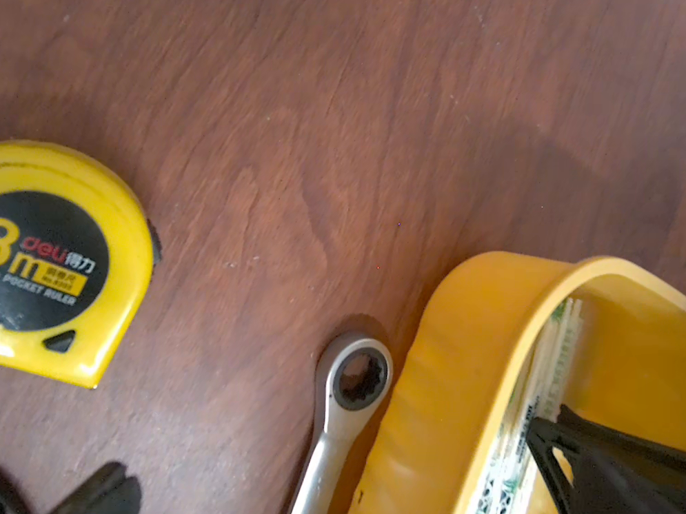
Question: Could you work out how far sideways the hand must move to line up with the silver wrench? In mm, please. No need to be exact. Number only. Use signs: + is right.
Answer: -4

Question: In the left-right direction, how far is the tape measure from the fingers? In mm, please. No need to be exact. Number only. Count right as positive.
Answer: -88

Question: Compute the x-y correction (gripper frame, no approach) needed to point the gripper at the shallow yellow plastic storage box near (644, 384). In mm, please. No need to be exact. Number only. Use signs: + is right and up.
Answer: (143, -96)

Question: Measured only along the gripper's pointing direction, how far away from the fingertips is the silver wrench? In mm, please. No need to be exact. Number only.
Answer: 85

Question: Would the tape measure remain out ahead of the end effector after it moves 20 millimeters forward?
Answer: yes

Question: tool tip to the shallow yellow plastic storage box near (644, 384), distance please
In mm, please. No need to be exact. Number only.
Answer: 204

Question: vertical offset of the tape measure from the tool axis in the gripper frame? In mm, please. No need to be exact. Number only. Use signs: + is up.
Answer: 23

